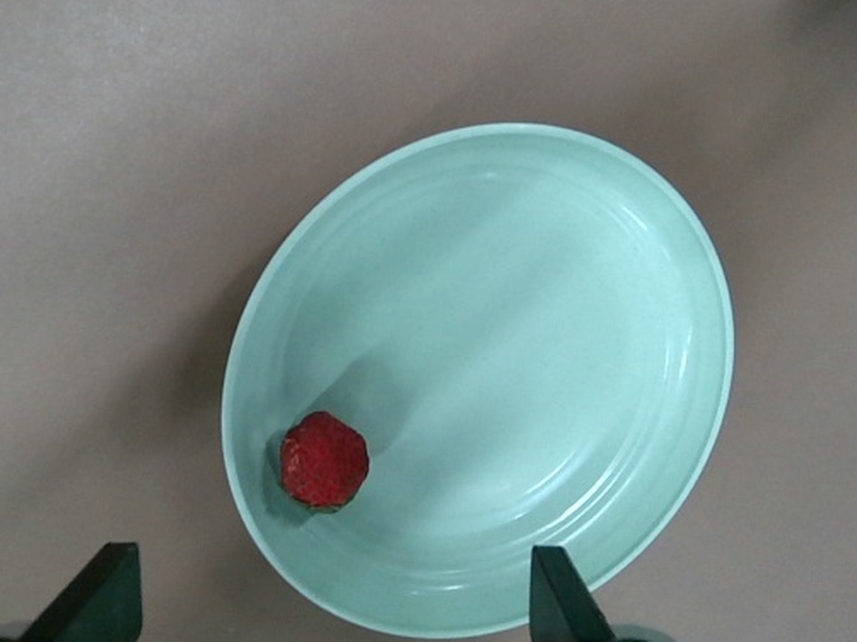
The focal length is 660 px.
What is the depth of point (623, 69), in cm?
24.6
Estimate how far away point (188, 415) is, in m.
0.237
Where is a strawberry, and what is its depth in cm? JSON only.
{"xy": [323, 455], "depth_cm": 22.7}
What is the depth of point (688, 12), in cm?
24.6
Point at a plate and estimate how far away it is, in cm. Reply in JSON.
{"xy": [504, 301], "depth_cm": 25.2}
